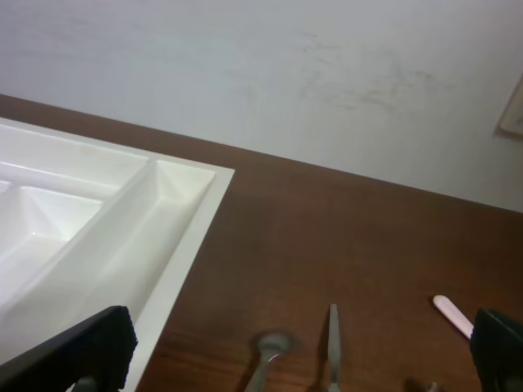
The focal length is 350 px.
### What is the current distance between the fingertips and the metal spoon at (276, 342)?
21.8 centimetres

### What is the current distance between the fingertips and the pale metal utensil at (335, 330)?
24.2 centimetres

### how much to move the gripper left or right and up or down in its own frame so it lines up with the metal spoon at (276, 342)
left by 2.0 centimetres / down by 16.3 centimetres

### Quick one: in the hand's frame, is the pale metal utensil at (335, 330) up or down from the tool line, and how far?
down by 17.2 centimetres

